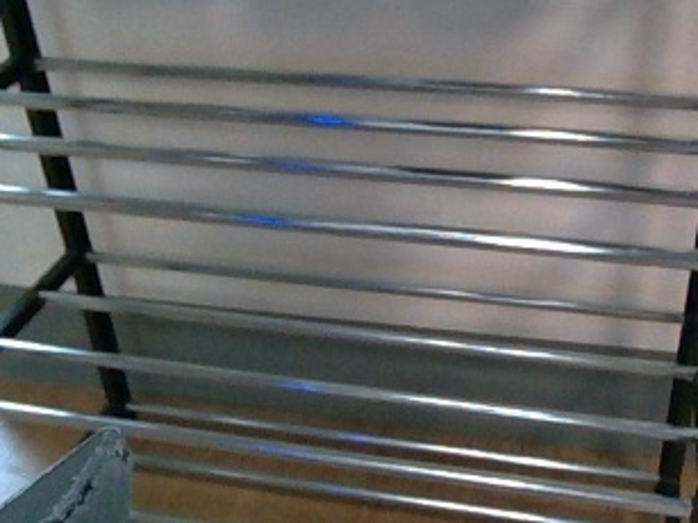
1. Quick one: depth of the surface at (685, 355)?
A. 67.9 cm
B. 42.2 cm
A.
2. Quick one: depth of the surface at (660, 5)?
A. 56.5 cm
B. 107.3 cm
A.
3. Quick one: depth of the surface at (119, 408)?
A. 43.3 cm
B. 21.5 cm
C. 87.4 cm
D. 10.6 cm
C.
4. Quick one: depth of the surface at (651, 64)?
A. 84.2 cm
B. 58.6 cm
B.
5. Quick one: depth of the surface at (26, 3)?
A. 33.8 cm
B. 23.7 cm
C. 48.3 cm
D. 68.9 cm
D.
6. Quick one: depth of the surface at (42, 458)?
A. 86.1 cm
B. 57.1 cm
A.
7. At what distance from the camera does the surface at (85, 164) appear?
A. 40.0 cm
B. 76.6 cm
C. 146.9 cm
D. 20.8 cm
B.
8. The surface at (42, 458) is how far from the surface at (85, 164)?
A. 18.3 cm
B. 44.3 cm
C. 28.5 cm
C.
